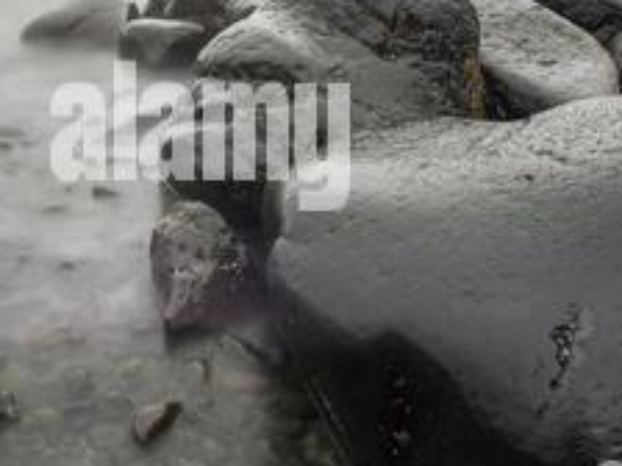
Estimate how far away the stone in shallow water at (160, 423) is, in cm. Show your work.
Edge pixels: (132, 439), (181, 401)
True span ≈ 20.8 cm
Span in the image = √((181 − 132)² + (439 − 401)²) = 62 px
Focal length ≈ 870 px
Depth = focal length × true span ÷ span in the image = 870 × 20.8 ÷ 62 = 291.9 cm
